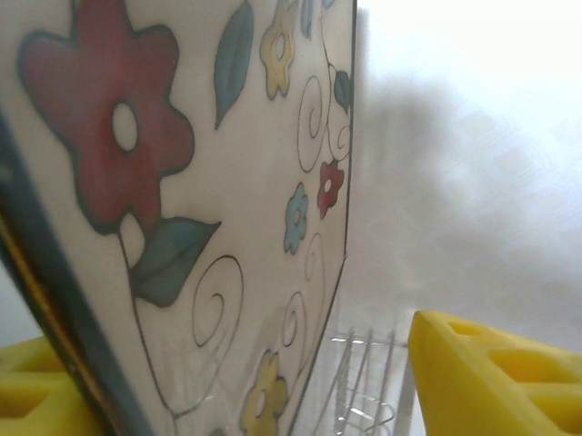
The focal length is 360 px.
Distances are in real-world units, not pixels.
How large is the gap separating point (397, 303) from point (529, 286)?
144 mm

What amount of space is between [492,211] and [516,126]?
8.3 cm

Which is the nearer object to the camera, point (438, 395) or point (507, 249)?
point (438, 395)

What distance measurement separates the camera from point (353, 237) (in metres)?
0.429

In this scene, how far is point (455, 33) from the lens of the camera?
294 mm

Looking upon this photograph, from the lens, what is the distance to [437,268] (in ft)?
1.314

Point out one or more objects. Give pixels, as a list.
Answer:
- square plate (245, 236)

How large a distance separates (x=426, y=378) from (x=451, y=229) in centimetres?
32.1

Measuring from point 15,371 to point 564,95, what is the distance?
1.208ft

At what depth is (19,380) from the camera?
5.9cm

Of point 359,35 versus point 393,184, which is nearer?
point 359,35

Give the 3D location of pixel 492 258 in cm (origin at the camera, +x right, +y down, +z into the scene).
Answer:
(21.1, 4.4, 36.8)

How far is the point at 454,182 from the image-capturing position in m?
0.350

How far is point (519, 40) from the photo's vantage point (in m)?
0.278

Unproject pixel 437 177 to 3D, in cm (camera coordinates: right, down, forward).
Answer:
(14.8, -3.9, 35.4)

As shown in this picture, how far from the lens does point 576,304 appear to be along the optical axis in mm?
353

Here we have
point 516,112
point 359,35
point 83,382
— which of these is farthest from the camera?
point 359,35

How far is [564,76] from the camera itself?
276 mm
